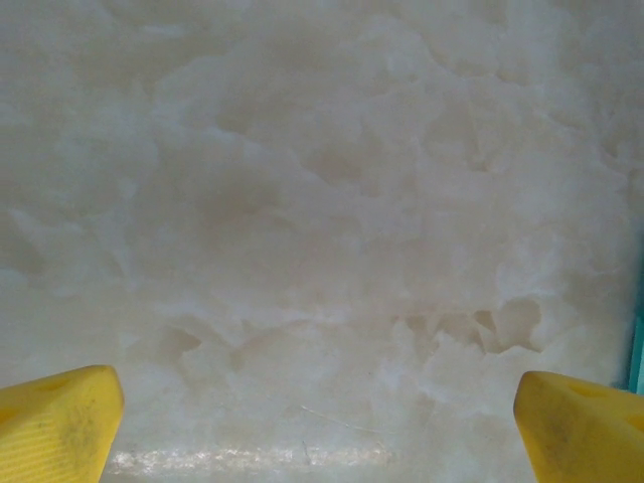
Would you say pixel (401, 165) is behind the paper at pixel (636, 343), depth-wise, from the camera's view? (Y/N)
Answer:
N
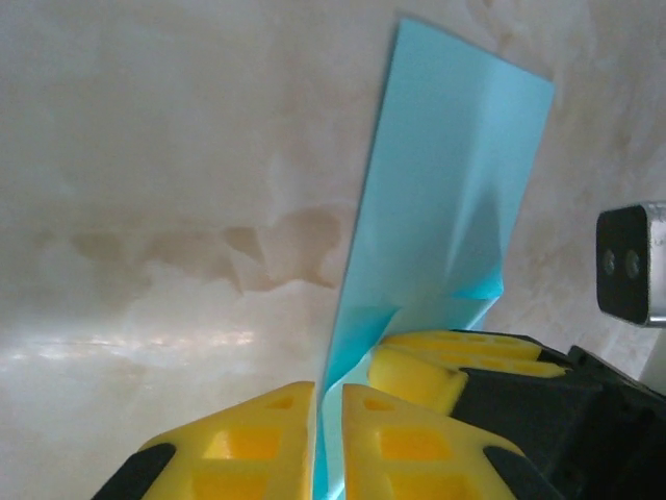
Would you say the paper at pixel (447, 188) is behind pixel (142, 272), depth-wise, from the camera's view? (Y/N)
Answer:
Y
